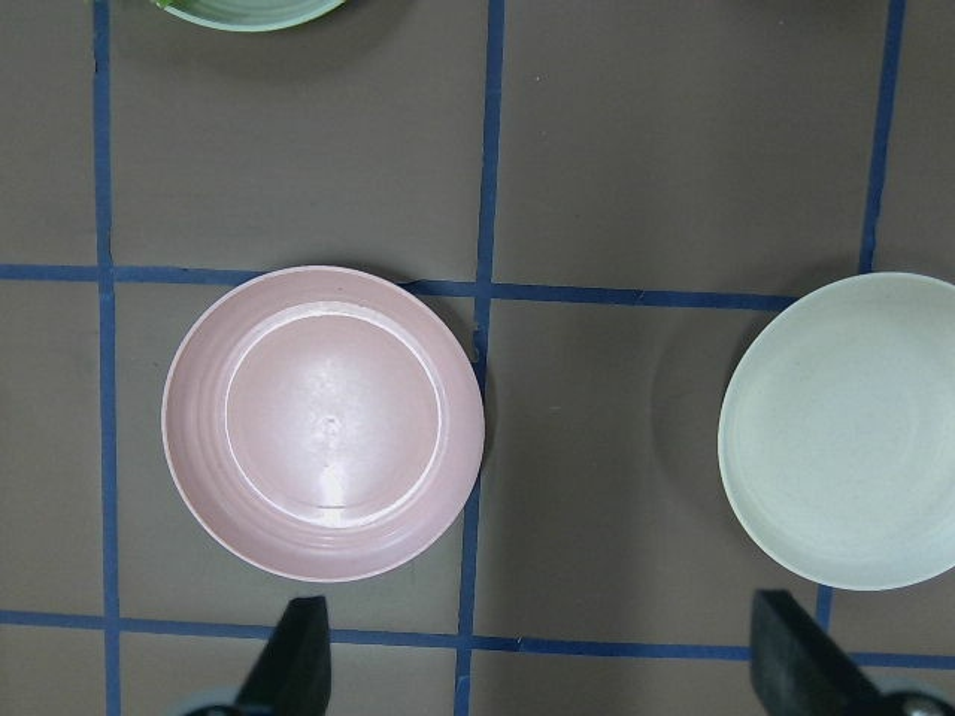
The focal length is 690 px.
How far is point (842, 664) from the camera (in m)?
0.117
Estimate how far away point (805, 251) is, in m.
0.444
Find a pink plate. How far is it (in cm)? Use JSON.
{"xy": [324, 424], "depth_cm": 46.0}
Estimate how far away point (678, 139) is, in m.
0.436
